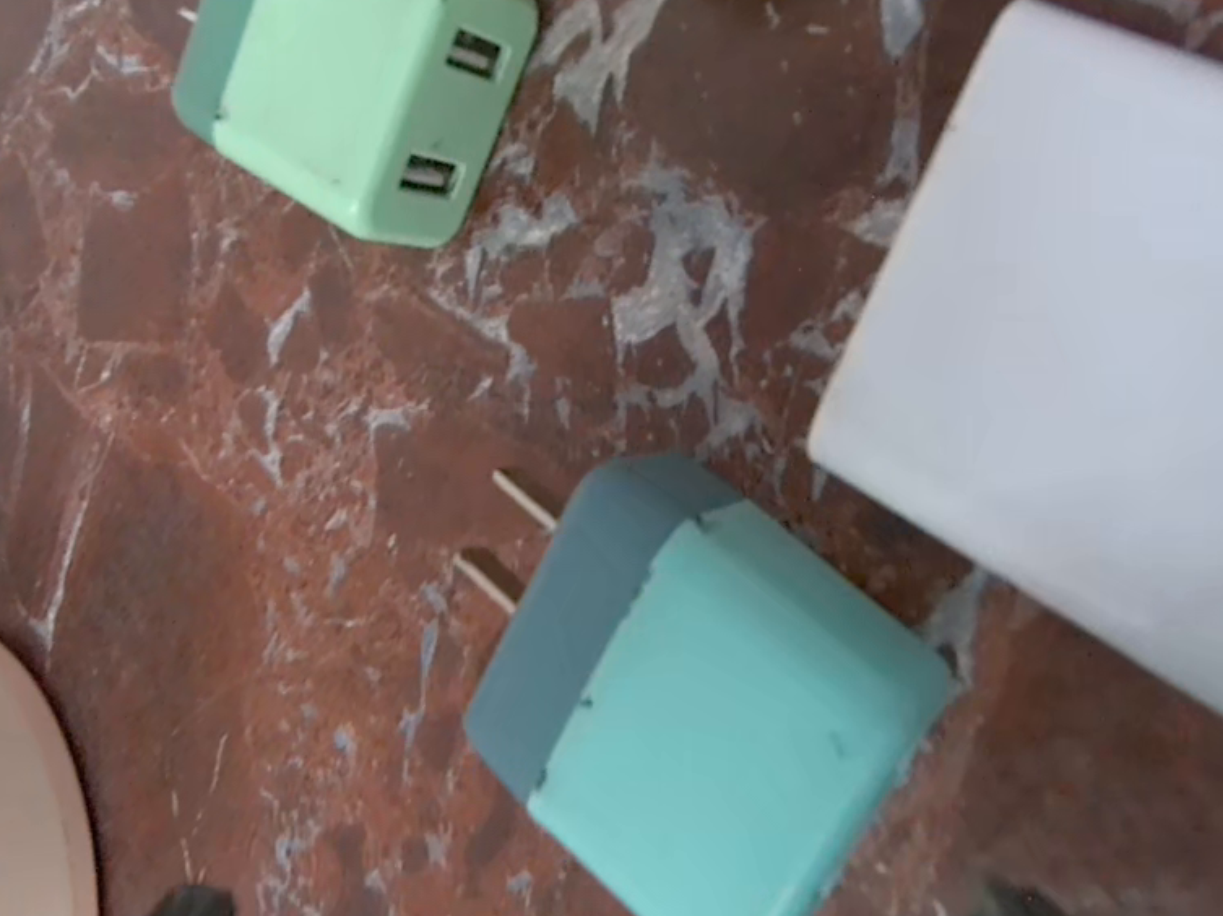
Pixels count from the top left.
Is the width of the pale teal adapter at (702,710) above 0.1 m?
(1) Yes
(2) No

2

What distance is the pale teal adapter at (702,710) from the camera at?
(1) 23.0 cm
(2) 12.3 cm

2

